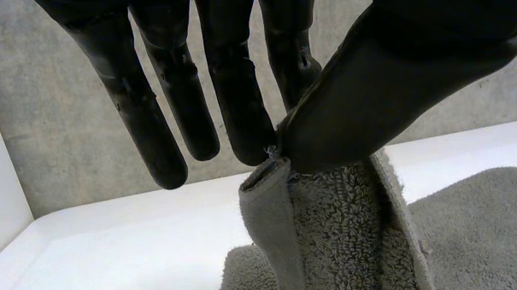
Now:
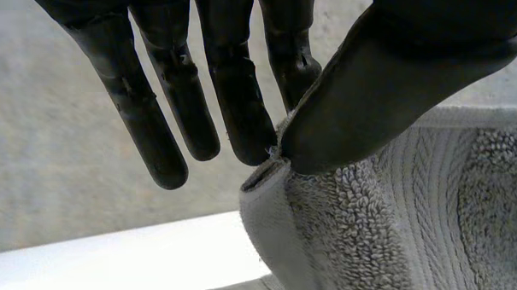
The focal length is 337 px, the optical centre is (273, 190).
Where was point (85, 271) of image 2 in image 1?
[136, 224]
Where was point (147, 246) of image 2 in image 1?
[190, 202]
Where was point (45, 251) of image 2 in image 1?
[104, 206]
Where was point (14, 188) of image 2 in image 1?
[74, 151]
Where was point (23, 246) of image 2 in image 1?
[87, 202]
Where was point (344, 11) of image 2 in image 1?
out of view
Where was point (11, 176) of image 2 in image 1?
[71, 141]
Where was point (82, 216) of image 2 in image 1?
[133, 175]
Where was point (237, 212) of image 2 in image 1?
hidden
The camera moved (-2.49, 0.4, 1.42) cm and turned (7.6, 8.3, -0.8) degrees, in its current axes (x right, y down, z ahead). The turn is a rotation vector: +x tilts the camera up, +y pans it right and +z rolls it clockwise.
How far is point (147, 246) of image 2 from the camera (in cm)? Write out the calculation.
Match in image 1: (190, 202)
Lens distortion: small
Without the rotation = (190, 202) rotated by (-7.6, -8.3, 0.8) degrees = (134, 247)
Disparity in x = 134 − 147 = -13 px
Pixels from centre = 134 − 273 = -139 px
Depth = (focal length × move right − pixels from centre × move ahead) ÷ disparity = (337 × (-2.49) − (-139) × 1.42) ÷ (-13) = (-839.13 − (-197.38)) ÷ (-13) = -641.75 ÷ (-13) = 49.4 cm
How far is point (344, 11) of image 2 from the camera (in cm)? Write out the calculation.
Match in image 1: out of view, so can't triangulate
Estimated depth ≈ 70.1 cm
